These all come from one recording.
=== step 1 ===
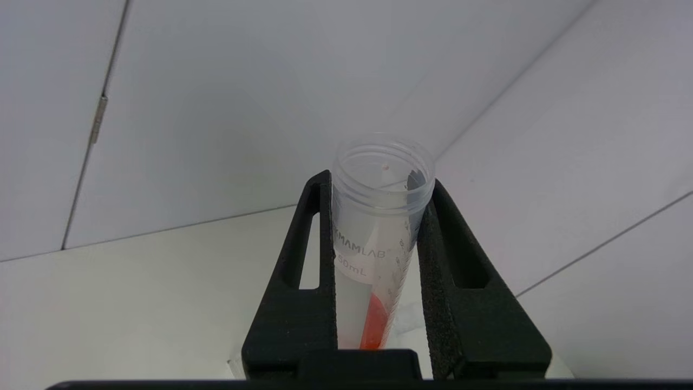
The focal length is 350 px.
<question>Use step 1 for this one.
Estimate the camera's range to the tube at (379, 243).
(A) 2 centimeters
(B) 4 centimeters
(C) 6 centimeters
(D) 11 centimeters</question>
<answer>(D)</answer>
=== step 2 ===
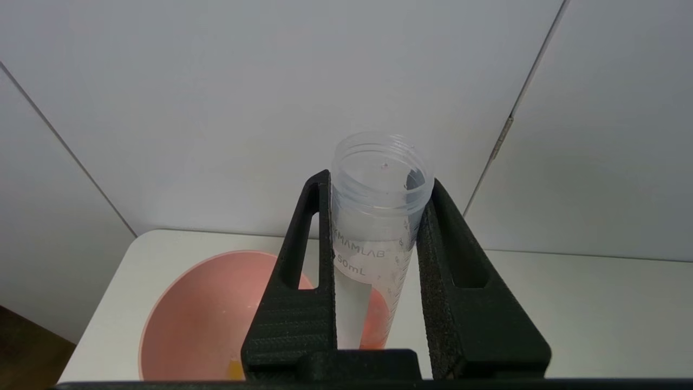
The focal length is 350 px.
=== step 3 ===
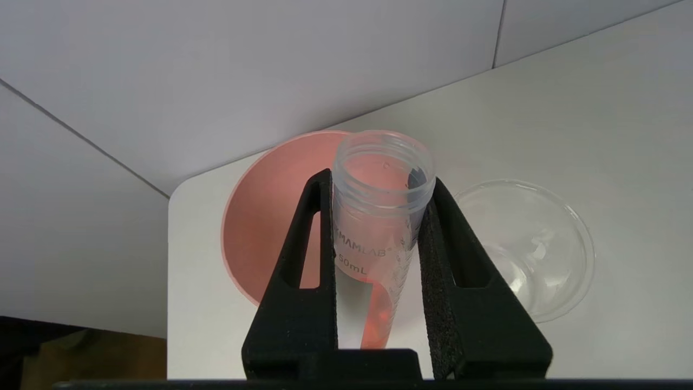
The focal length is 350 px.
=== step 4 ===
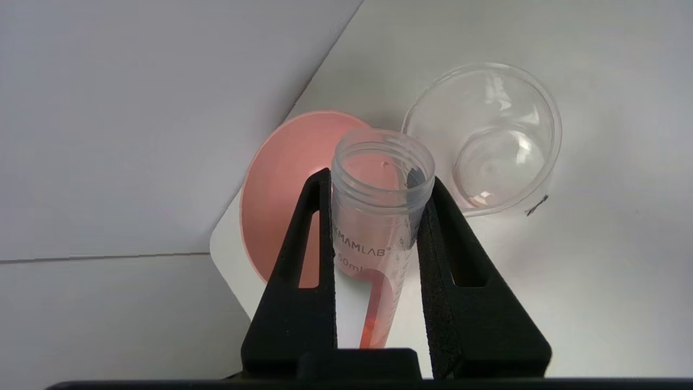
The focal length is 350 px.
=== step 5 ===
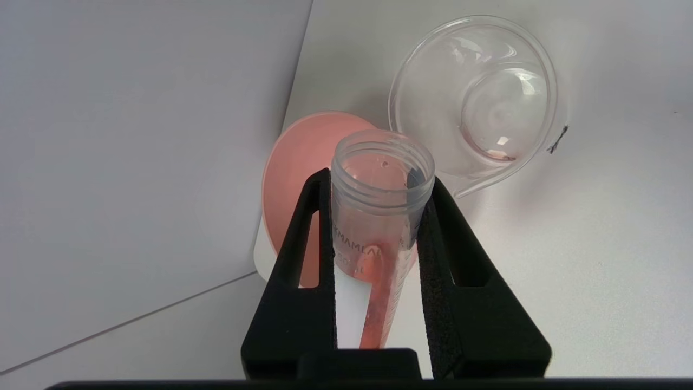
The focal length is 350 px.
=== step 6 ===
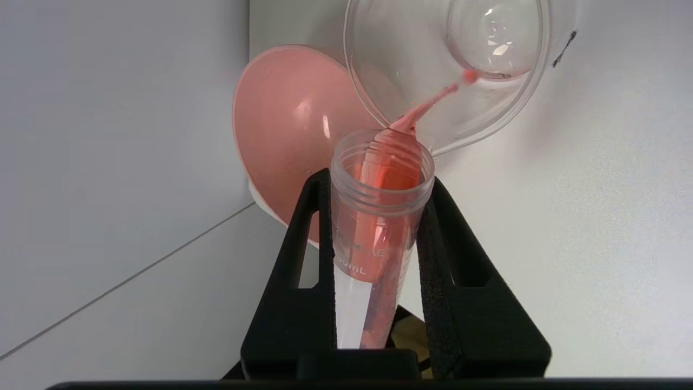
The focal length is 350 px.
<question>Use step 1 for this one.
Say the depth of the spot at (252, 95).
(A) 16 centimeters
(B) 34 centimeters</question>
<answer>(B)</answer>
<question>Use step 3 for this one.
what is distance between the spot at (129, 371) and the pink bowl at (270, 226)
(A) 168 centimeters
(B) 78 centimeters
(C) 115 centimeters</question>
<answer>(C)</answer>
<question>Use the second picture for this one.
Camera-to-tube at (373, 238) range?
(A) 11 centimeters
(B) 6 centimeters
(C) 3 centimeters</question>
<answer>(A)</answer>
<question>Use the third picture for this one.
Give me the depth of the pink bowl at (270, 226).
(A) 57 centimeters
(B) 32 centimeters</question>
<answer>(B)</answer>
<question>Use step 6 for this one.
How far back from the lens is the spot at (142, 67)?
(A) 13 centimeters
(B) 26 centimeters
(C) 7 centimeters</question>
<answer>(B)</answer>
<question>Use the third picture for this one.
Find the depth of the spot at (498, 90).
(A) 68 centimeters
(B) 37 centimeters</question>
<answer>(B)</answer>
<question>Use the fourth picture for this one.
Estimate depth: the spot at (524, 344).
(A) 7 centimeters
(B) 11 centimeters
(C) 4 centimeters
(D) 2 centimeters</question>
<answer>(A)</answer>
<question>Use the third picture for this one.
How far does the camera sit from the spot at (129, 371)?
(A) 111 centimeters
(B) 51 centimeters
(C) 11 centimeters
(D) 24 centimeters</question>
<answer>(A)</answer>
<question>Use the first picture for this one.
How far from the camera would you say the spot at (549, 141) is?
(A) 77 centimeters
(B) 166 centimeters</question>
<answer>(A)</answer>
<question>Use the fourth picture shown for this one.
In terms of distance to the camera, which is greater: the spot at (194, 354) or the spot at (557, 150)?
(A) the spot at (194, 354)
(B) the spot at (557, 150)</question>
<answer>(A)</answer>
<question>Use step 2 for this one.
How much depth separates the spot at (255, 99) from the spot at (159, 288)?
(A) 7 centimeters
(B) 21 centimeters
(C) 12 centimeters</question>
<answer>(C)</answer>
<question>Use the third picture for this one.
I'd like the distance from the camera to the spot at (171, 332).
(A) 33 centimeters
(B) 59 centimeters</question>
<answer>(A)</answer>
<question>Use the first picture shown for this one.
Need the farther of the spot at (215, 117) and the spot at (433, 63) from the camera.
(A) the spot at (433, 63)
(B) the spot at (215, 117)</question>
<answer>(A)</answer>
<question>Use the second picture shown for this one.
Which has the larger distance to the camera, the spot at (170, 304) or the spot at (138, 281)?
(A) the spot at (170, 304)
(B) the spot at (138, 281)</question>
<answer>(B)</answer>
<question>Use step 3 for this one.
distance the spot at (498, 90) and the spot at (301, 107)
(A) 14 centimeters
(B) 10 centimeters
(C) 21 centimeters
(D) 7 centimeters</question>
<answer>(C)</answer>
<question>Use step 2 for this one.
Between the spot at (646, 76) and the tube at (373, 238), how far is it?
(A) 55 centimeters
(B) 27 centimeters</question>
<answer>(B)</answer>
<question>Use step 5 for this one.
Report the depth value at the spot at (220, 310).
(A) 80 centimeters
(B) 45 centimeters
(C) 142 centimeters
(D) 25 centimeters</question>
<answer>(B)</answer>
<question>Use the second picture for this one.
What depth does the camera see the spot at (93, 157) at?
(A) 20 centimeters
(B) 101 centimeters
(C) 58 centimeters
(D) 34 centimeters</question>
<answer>(D)</answer>
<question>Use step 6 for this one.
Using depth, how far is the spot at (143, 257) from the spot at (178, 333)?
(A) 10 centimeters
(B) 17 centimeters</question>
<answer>(B)</answer>
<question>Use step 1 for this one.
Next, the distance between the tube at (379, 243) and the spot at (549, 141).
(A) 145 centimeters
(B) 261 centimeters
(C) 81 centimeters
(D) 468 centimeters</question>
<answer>(C)</answer>
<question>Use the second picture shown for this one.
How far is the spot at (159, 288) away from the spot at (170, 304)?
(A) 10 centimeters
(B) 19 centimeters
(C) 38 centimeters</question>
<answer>(A)</answer>
